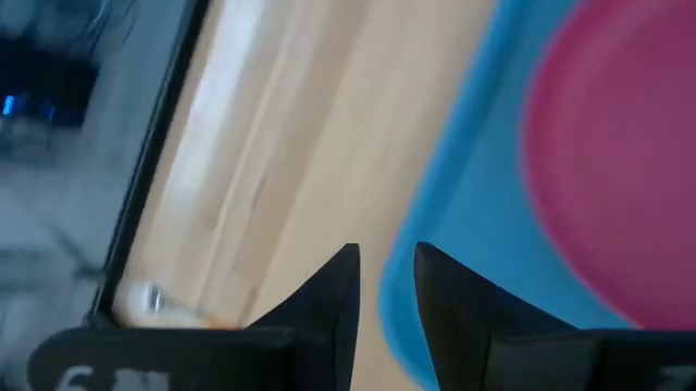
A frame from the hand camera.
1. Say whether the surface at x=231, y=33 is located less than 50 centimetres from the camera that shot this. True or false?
True.
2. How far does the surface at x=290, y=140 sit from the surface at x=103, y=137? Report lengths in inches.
About 91.7 inches.
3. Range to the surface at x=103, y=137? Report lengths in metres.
About 2.149 metres.
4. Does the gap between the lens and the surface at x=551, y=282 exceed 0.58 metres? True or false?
False.
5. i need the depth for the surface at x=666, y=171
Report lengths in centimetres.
About 20.7 centimetres.
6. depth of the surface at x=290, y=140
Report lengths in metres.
About 0.365 metres.
